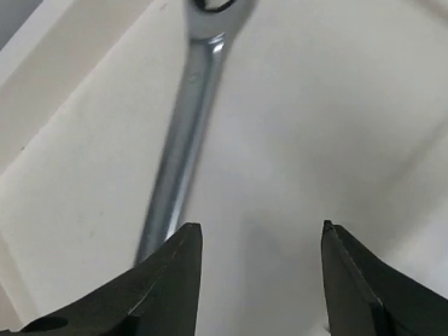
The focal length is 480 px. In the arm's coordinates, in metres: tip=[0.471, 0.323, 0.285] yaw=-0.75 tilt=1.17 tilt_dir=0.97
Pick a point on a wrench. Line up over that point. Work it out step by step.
Wrench: pixel (191, 102)
Where the gripper would land: (307, 255)
Error right in the image ≈ -0.055 m
Error up in the image ≈ 0.077 m
Image right, in the arm's axes = (cos(yaw), sin(yaw)) = (cos(-0.75), sin(-0.75)) = (0.732, -0.682)
Image up, in the arm's axes = (-sin(yaw), cos(yaw)) = (0.682, 0.732)
Move = error right × image right + error up × image up = -0.055 × (0.732, -0.682) + 0.077 × (0.682, 0.732) = (0.012, 0.094) m
New position = tip + move = (0.471, 0.323) + (0.012, 0.094) = (0.483, 0.417) m
Distance to move = √(0.012² + 0.094²) = 0.095 m
Lined up before the move (within 0.02 m)? 0.095 ≥ 0.02, so no
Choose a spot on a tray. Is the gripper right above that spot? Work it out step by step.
Tray: pixel (32, 84)
Where the gripper would land: (307, 255)
Error right in the image ≈ -0.136 m
Error up in the image ≈ 0.090 m
Image right, in the arm's axes = (cos(yaw), sin(yaw)) = (cos(-0.75), sin(-0.75)) = (0.732, -0.682)
Image up, in the arm's axes = (-sin(yaw), cos(yaw)) = (0.682, 0.732)
Move = error right × image right + error up × image up = -0.136 × (0.732, -0.682) + 0.090 × (0.682, 0.732) = (-0.038, 0.159) m
New position = tip + move = (0.471, 0.323) + (-0.038, 0.159) = (0.433, 0.482) m
Distance to move = √((-0.038)² + 0.159²) = 0.163 m
Lined up (within 0.02 m)? 0.163 ≥ 0.02, so no
